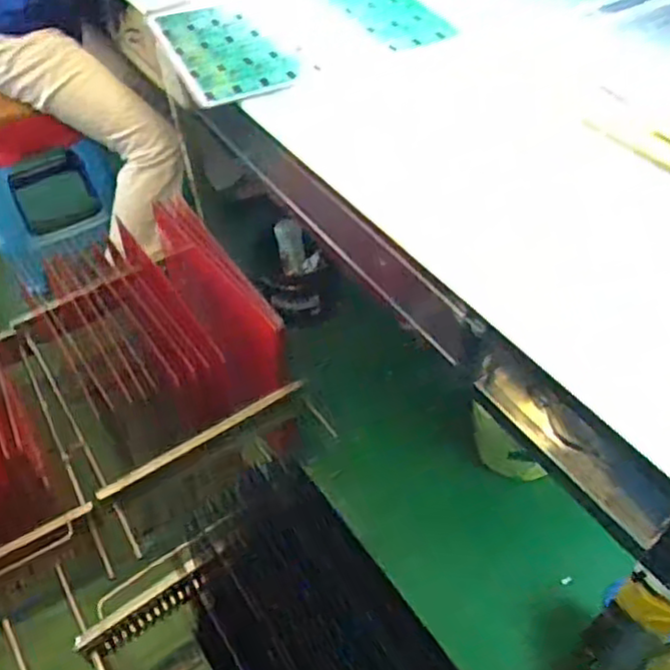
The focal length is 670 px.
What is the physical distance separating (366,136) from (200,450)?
61.3 centimetres

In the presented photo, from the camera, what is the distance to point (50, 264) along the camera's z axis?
1326 millimetres

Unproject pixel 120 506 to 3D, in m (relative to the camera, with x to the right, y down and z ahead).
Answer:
(-0.360, 0.288, 1.116)

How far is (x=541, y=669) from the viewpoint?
932 mm

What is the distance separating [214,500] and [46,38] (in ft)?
3.13

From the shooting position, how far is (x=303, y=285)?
1.57m

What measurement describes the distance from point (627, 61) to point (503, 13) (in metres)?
0.31

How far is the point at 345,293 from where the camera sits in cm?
148.2

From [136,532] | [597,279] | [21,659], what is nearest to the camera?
[597,279]

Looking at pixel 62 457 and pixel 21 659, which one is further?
pixel 62 457

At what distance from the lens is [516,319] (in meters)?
0.61

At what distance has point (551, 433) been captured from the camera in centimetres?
68.7

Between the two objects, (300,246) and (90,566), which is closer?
(90,566)

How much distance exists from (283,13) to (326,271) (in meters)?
0.58

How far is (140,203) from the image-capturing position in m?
1.46

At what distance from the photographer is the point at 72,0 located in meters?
1.35

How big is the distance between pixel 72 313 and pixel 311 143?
57.7 cm

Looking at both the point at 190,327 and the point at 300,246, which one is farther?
the point at 300,246

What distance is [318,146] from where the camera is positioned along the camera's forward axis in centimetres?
82.2

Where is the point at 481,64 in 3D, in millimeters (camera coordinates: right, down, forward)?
(177, -328, 812)

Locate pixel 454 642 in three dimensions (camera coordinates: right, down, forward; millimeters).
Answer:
(185, 477, 1040)

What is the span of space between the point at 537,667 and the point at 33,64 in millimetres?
1395

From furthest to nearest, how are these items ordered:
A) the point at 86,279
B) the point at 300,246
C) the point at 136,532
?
the point at 300,246
the point at 86,279
the point at 136,532
